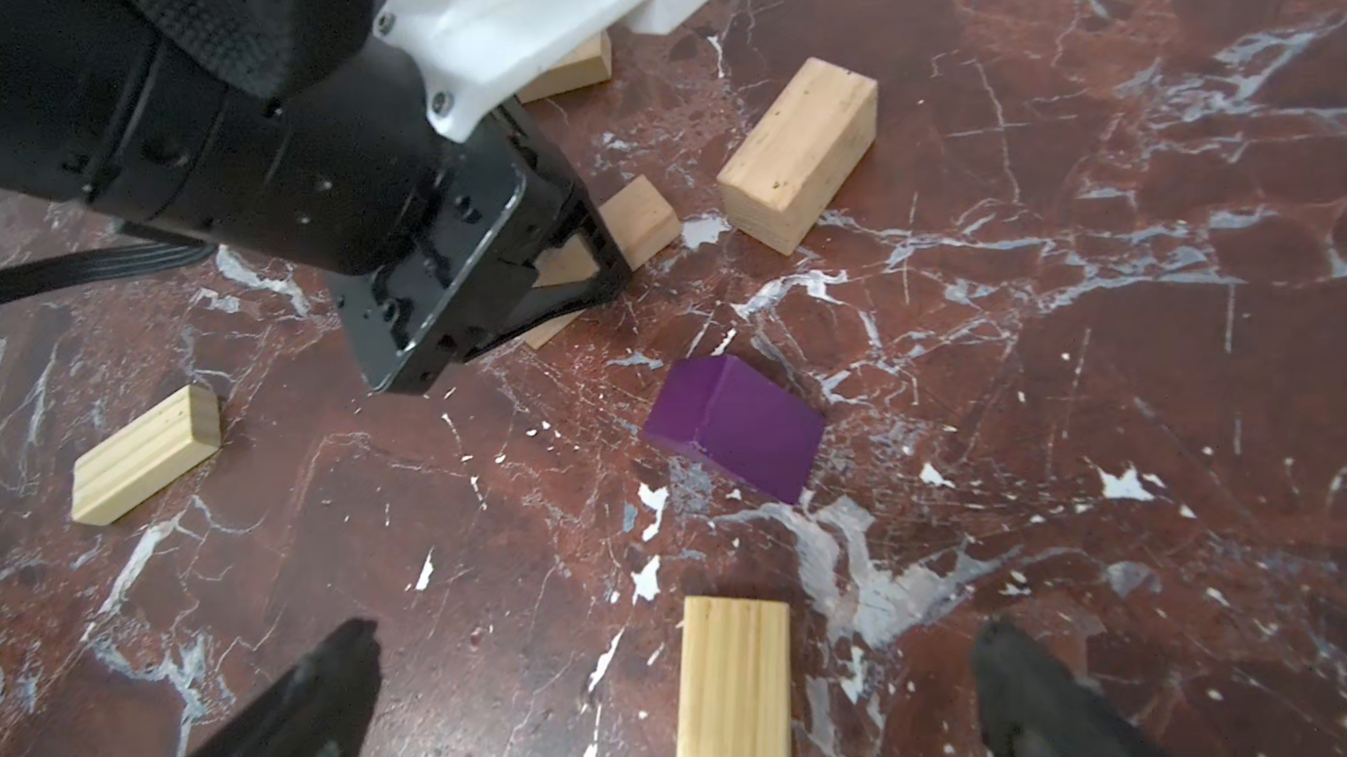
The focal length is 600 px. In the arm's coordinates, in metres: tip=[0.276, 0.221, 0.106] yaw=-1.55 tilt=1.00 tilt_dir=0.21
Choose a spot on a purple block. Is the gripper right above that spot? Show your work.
Purple block: pixel (723, 419)
Where the gripper would land: (750, 653)
Error right in the image ≈ -0.002 m
Error up in the image ≈ 0.058 m
Image right, in the arm's axes = (cos(yaw), sin(yaw)) = (cos(-1.55), sin(-1.55)) = (0.021, -1.000)
Image up, in the arm's axes = (-sin(yaw), cos(yaw)) = (1.000, 0.021)
Move = error right × image right + error up × image up = -0.002 × (0.021, -1.000) + 0.058 × (1.000, 0.021) = (0.058, 0.003) m
Goal = tip + move = (0.276, 0.221) + (0.058, 0.003) = (0.334, 0.224) m
Distance to move = √(0.058² + 0.003²) = 0.058 m
Lined up (within 0.02 m)? 0.058 ≥ 0.02, so no
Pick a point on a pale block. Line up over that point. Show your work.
Pale block: pixel (735, 644)
Where the gripper would land: (750, 653)
Error right in the image ≈ -0.005 m
Error up in the image ≈ 0.002 m
Image right, in the arm's axes = (cos(yaw), sin(yaw)) = (cos(-1.55), sin(-1.55)) = (0.021, -1.000)
Image up, in the arm's axes = (-sin(yaw), cos(yaw)) = (1.000, 0.021)
Move = error right × image right + error up × image up = -0.005 × (0.021, -1.000) + 0.002 × (1.000, 0.021) = (0.002, 0.005) m
Goal = tip + move = (0.276, 0.221) + (0.002, 0.005) = (0.278, 0.226) m
Distance to move = √(0.002² + 0.005²) = 0.005 m
Already lined up (within 0.02 m)? 0.005 < 0.02, so yes
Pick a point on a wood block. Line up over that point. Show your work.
Wood block: pixel (789, 167)
Where the gripper would land: (750, 653)
Error right in the image ≈ 0.027 m
Error up in the image ≈ 0.139 m
Image right, in the arm's axes = (cos(yaw), sin(yaw)) = (cos(-1.55), sin(-1.55)) = (0.021, -1.000)
Image up, in the arm's axes = (-sin(yaw), cos(yaw)) = (1.000, 0.021)
Move = error right × image right + error up × image up = 0.027 × (0.021, -1.000) + 0.139 × (1.000, 0.021) = (0.140, -0.024) m
Goal = tip + move = (0.276, 0.221) + (0.140, -0.024) = (0.416, 0.197) m
Distance to move = √(0.140² + (-0.024)²) = 0.142 m
Already lined up (within 0.02 m)? 0.142 ≥ 0.02, so no
